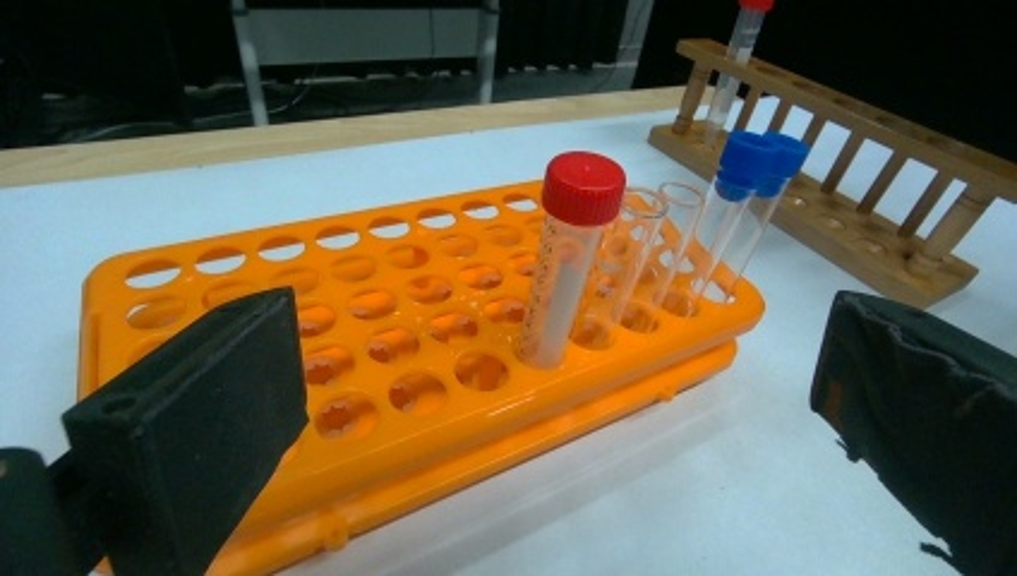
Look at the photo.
[request] Measured side to side, is the red screw cap @ column 584, row 181 larger than 0.9 cm? Reply YES or NO.
[reply] YES
[request] At what distance from the camera does the red screw cap @ column 584, row 181 appear, in centimetres?
[reply] It's roughly 12.9 cm from the lens.
